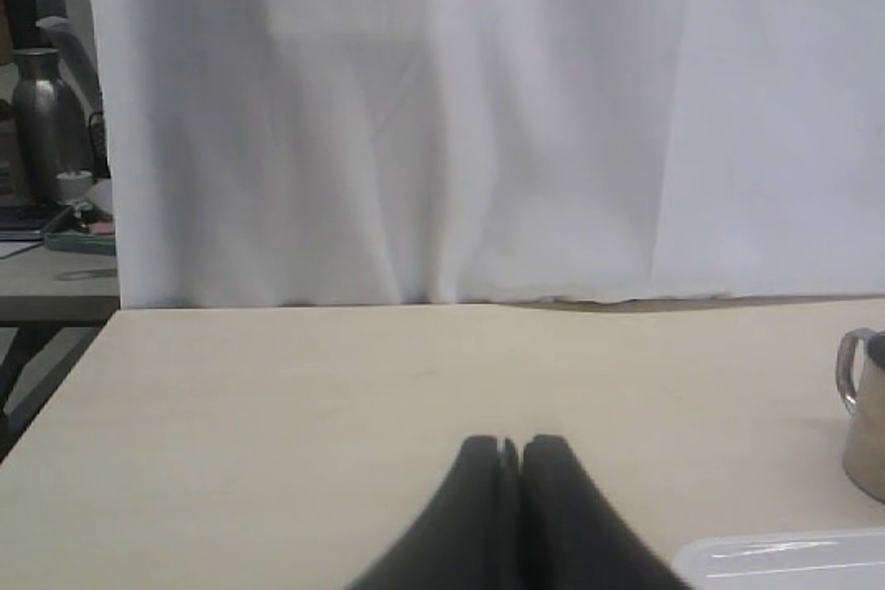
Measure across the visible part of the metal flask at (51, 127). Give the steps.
Real size ≈ 13.3 cm
Opposite edges: (37, 48), (59, 172)
Apparent size = √((59 − 37)² + (172 − 48)²) = 126 px
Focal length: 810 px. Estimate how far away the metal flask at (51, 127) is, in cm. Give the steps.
Depth = focal length × real size / apparent size = 810 × 13.3 / 126 = 85.5 cm
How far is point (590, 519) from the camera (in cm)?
9.1
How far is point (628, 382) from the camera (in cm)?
58.9
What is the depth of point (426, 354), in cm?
62.1
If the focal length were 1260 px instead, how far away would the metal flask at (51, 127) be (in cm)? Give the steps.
Depth = focal length × real size / apparent size = 1260 × 13.3 / 126 = 133.0 cm
